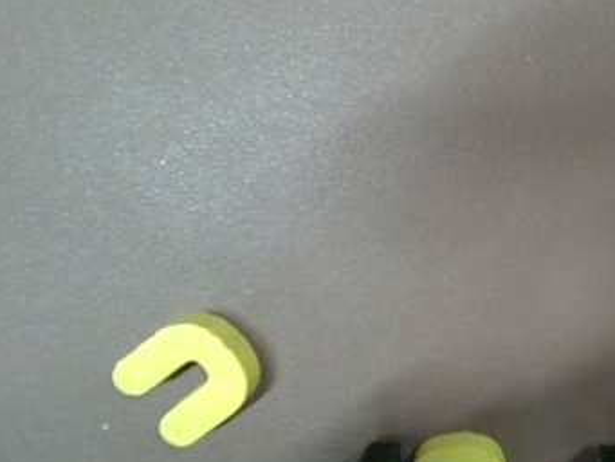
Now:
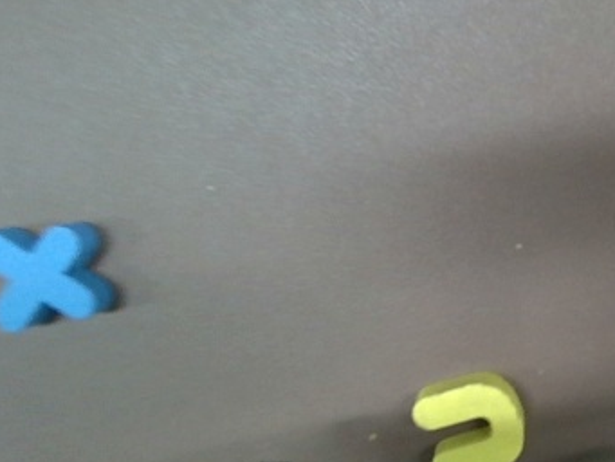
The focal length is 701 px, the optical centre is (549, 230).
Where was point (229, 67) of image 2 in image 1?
out of view
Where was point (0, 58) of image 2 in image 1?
out of view
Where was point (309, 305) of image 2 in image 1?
out of view
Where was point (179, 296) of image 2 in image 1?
out of view
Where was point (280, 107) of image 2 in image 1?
out of view
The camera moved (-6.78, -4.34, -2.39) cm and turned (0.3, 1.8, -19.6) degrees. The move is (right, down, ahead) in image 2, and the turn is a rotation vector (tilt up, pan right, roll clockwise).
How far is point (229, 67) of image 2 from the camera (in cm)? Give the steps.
Same point in image 1: out of view, so can't triangulate
Estimated depth ≈ 15.9 cm
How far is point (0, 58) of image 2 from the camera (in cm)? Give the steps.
Same point in image 1: out of view, so can't triangulate
Estimated depth ≈ 15.9 cm
